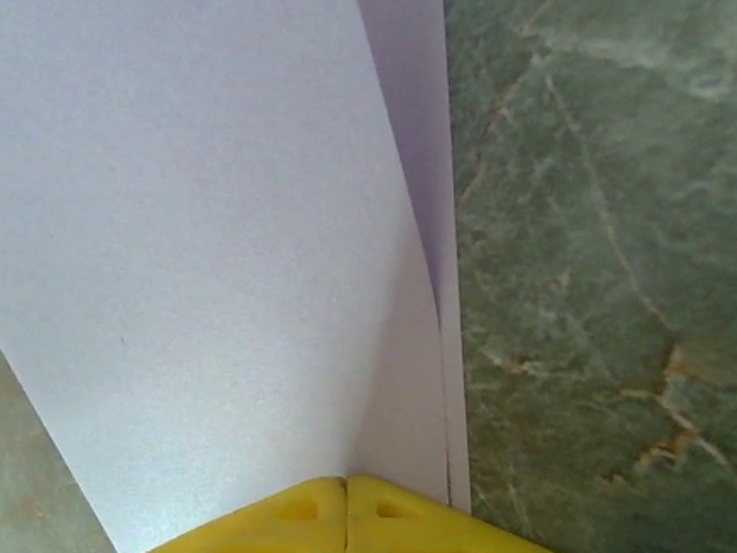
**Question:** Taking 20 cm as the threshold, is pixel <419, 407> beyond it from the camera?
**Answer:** Nope

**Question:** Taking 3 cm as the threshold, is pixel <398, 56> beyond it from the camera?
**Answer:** Yep

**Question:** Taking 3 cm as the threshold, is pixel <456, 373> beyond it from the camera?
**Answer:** Yep

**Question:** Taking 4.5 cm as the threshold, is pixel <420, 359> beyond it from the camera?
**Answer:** Yep

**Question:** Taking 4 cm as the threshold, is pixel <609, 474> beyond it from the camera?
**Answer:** Yep

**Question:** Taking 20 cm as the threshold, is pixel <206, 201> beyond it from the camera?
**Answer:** Nope

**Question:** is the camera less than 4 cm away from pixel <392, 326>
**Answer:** Nope

